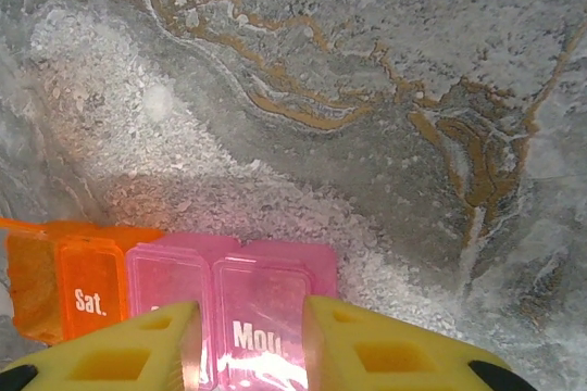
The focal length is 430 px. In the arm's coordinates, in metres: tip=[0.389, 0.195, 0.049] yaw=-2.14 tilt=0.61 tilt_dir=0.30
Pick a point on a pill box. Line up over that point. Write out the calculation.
Pill box: pixel (267, 299)
Spot straight below the gripper: (269, 303)
Gap right in the image ≈ 0.000 m
Gap up in the image ≈ 0.001 m
Image right, in the arm's axes = (cos(yaw), sin(yaw)) = (cos(-2.14), sin(-2.14)) = (-0.539, -0.842)
Image up, in the arm's axes = (-sin(yaw), cos(yaw)) = (0.842, -0.539)
Move = gap right × image right + gap up × image up = 0.000 × (-0.539, -0.842) + 0.001 × (0.842, -0.539) = (0.001, -0.001) m
New position = tip + move = (0.389, 0.195) + (0.001, -0.001) = (0.390, 0.194) m
Length of the move = √(0.001² + (-0.001)²) = 0.001 m
Lined up before the move (within 0.02 m)? 0.001 < 0.02, so yes
